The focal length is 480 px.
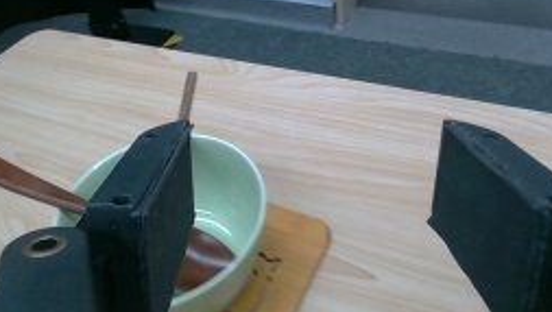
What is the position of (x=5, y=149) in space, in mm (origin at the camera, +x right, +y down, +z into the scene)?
(-245, -6, 427)

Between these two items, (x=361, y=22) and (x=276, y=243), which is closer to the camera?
(x=276, y=243)

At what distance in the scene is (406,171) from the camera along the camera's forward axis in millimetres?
354

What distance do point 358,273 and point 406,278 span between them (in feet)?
0.095

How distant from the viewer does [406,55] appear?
1.452 meters

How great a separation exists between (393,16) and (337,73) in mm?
371

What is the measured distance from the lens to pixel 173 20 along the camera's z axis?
178.0 cm

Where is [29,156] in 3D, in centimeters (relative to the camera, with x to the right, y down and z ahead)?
(-21.8, 0.0, 41.7)

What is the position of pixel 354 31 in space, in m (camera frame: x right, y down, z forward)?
(0.265, -0.420, 1.576)

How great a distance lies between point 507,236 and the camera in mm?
77

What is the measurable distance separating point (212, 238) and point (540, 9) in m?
1.632

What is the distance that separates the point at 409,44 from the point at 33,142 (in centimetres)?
128.4

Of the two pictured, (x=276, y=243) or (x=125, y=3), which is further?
(x=125, y=3)

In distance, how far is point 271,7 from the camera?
5.483 ft

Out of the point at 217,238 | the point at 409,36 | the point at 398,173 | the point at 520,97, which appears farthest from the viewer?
the point at 409,36

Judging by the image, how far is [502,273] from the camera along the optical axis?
0.259 ft

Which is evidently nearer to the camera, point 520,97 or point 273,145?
point 273,145

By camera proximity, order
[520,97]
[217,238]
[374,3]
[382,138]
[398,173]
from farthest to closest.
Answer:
[374,3], [520,97], [382,138], [398,173], [217,238]

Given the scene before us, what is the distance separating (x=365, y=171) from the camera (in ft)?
1.178

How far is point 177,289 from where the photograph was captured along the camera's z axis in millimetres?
281

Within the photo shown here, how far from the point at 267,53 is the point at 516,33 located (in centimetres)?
78.8

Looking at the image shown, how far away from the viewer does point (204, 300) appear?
23.7 centimetres
